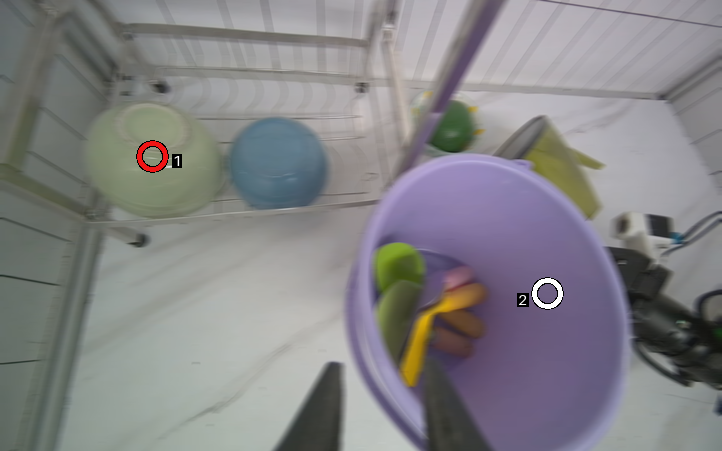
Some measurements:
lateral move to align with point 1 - 0.193 metres to the left
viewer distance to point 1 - 0.220 metres
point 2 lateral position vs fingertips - 0.172 metres to the right
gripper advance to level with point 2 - 0.134 metres
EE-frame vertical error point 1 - 0.040 metres up
